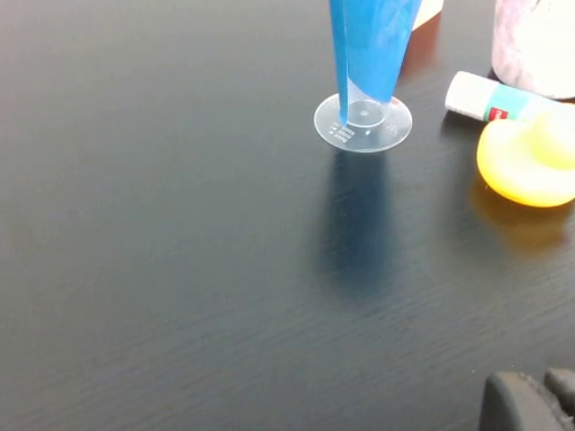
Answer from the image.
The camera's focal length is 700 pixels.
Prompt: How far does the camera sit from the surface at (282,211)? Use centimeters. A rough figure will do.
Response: Looks like 33 centimeters.

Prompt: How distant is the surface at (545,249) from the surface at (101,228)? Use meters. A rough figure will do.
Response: I get 0.20 meters.

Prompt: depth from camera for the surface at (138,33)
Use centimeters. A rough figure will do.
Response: The surface at (138,33) sits about 45 centimeters away.

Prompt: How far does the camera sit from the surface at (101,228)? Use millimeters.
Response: Roughly 321 millimeters from the viewpoint.

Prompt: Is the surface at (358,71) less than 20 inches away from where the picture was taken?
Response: yes

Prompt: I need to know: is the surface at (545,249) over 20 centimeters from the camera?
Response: yes

